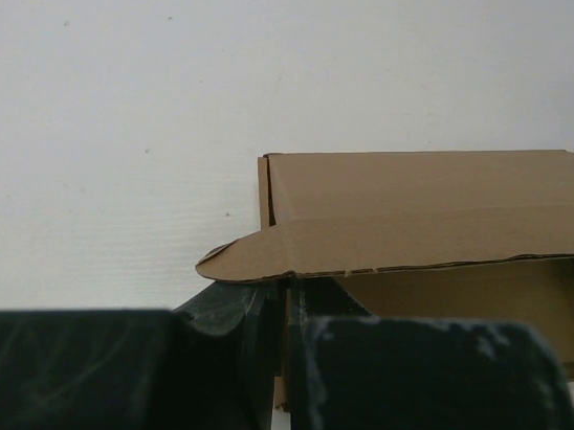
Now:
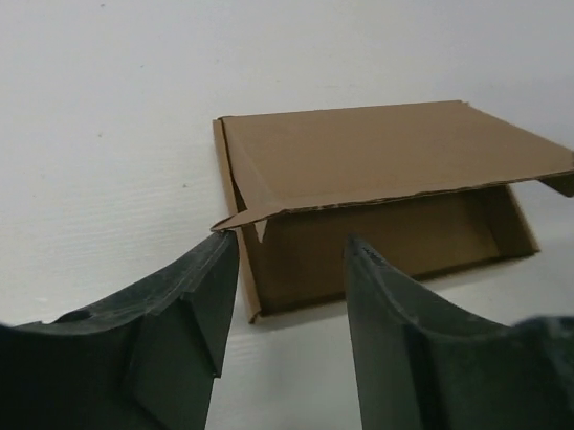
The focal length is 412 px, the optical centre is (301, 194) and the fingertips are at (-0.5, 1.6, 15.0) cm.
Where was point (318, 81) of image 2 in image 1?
[390, 107]
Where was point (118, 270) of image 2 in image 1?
[142, 302]
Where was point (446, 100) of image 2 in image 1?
[543, 149]
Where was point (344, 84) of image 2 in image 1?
[418, 112]
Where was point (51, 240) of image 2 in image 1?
[80, 260]
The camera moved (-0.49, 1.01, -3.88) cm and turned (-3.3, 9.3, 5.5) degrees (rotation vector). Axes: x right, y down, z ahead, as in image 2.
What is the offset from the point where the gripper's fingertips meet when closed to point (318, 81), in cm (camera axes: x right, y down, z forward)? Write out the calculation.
Match in image 1: (390, 107)
Lens distortion: small
Corrected for the turn = (390, 107) rotated by (3.3, -9.3, -5.5) degrees = (313, 79)
Parallax in x = 313 - 318 = -5 px, too small to triangulate
Depth: about 35.0 cm
Right of the camera = (x - centre x) * depth / focal length = (318 - 301) * 35.0 / 412 = 1.4 cm
Down from the camera = (y - centre y) * depth / focal length = (81 - 194) * 35.0 / 412 = -9.6 cm
Offset = (right, down, depth) - fingertips = (1.4, -9.6, 35.0) - (-0.5, 1.6, 15.0) = (1.9, -11.2, 20.0) cm
Would closing now pinch that exact spot? no
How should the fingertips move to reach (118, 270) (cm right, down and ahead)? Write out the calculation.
Match in image 1: (142, 302)
Lens distortion: small
Corrected for the turn = (142, 302) rotated by (3.3, -9.3, -5.5) degrees = (74, 303)
Parallax in x = 74 - 118 = -44 px
Pixels from centre = 74 - 301 = -227 px
Depth = (focal length * move right - pixels from centre * move ahead) / parallax = (412 * (-0.49) - (-227) * (-3.88)) / (-44) = (-201.88 - 880.76) / (-44) = -1082.64 / (-44) = 24.6 cm
Right of the camera = (x - centre x) * depth / focal length = (118 - 301) * 24.6 / 412 = -10.9 cm
Down from the camera = (y - centre y) * depth / focal length = (270 - 194) * 24.6 / 412 = 4.5 cm
Offset = (right, down, depth) - fingertips = (-10.9, 4.5, 24.6) - (-0.5, 1.6, 15.0) = (-10.4, 2.9, 9.6) cm
Would closing now pinch that exact spot? no
